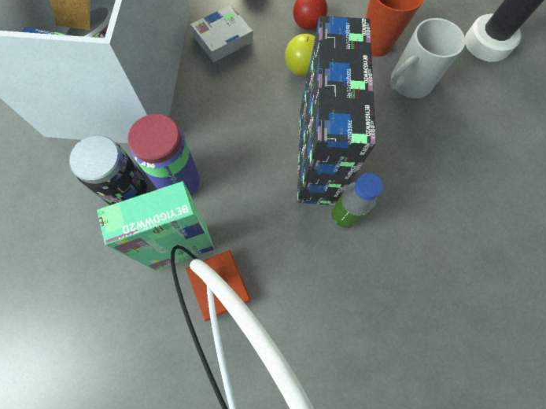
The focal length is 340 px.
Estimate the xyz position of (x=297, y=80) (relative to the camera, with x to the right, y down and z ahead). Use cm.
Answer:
(4.3, -22.1, 61.4)

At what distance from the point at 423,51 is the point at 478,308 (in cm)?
38.5

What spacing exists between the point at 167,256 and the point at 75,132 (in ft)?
0.887

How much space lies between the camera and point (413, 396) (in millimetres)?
457

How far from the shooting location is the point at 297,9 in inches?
24.10

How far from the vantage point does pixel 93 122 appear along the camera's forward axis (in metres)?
0.502

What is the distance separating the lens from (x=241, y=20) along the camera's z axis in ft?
2.033

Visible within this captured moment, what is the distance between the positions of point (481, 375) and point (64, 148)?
70.6 cm

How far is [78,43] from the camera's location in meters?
0.354

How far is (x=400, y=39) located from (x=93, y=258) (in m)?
0.656

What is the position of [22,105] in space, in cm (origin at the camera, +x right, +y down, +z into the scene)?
(-35.6, -14.0, 47.2)

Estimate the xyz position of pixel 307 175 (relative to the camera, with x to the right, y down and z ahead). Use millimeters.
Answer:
(43, -37, 439)

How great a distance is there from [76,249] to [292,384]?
422mm

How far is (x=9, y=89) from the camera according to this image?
43.7 cm

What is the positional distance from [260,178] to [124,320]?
0.287m

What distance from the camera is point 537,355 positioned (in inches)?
18.98

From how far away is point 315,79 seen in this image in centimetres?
41.1

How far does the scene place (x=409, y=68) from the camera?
565 millimetres
